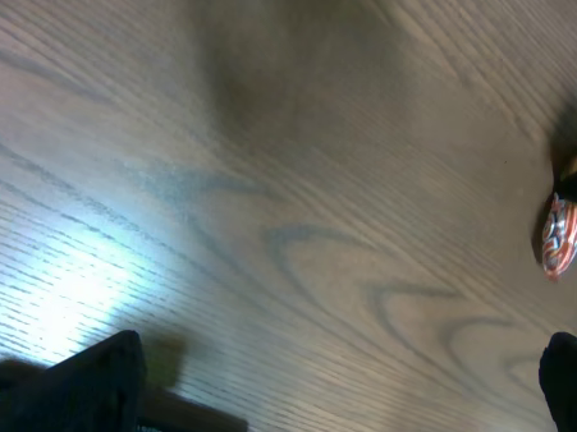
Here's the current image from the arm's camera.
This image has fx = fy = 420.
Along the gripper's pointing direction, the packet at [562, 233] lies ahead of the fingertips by 318 millimeters.
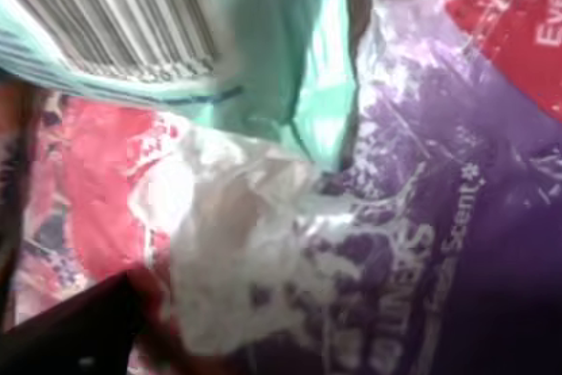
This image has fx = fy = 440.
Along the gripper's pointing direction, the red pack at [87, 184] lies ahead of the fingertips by 10 millimeters.
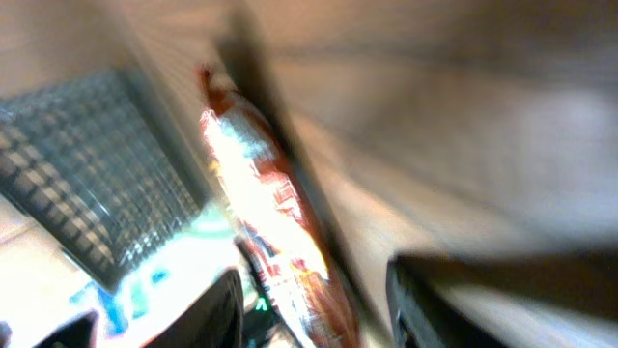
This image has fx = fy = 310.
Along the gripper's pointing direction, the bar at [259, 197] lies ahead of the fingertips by 31 millimeters.
